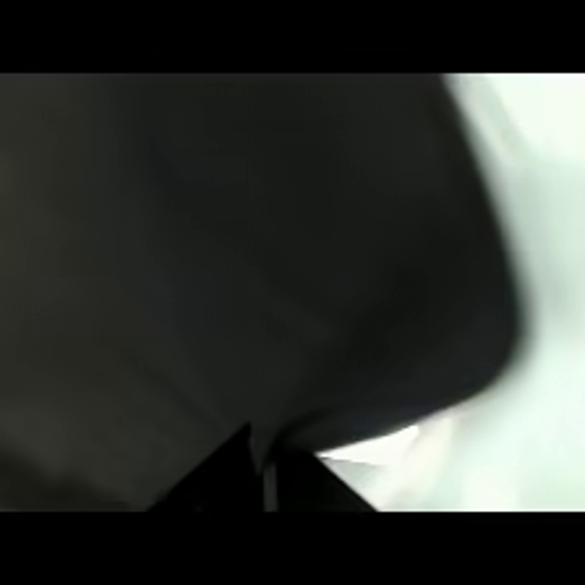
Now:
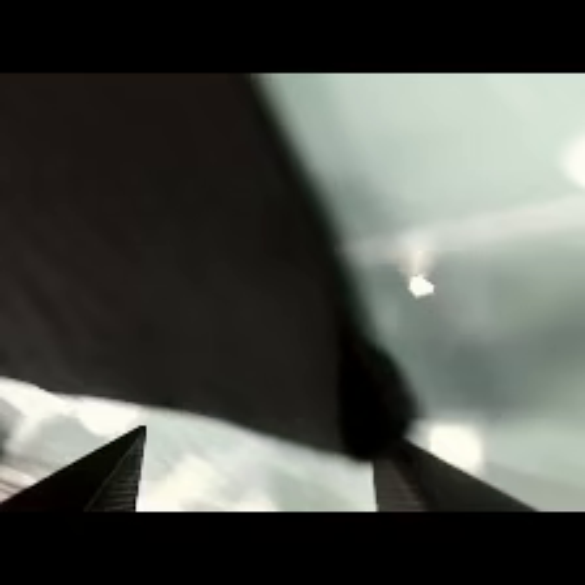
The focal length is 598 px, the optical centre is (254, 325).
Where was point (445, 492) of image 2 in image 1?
on the gripper
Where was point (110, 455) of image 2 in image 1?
on the gripper
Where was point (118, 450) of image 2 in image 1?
on the gripper
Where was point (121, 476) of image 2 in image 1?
on the gripper
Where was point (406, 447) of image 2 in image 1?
on the gripper
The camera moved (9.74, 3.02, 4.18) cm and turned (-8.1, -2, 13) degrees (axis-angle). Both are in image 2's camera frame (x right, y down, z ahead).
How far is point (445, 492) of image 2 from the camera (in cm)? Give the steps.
Same point in image 1: it moves with the camera, so can't triangulate
Depth ≈ 14.2 cm
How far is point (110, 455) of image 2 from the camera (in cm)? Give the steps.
Same point in image 1: it moves with the camera, so can't triangulate
Depth ≈ 16.4 cm
